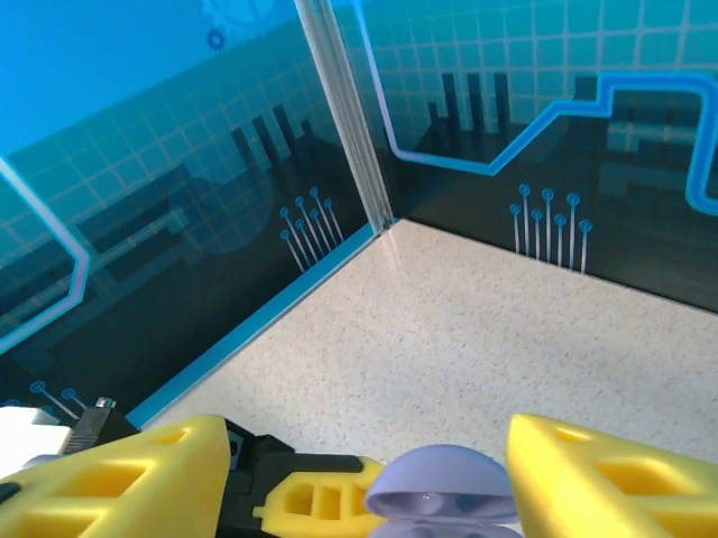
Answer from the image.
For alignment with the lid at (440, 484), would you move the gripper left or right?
It's right for the lid at (440, 484).
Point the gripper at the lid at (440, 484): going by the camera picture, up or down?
Nudge it down.
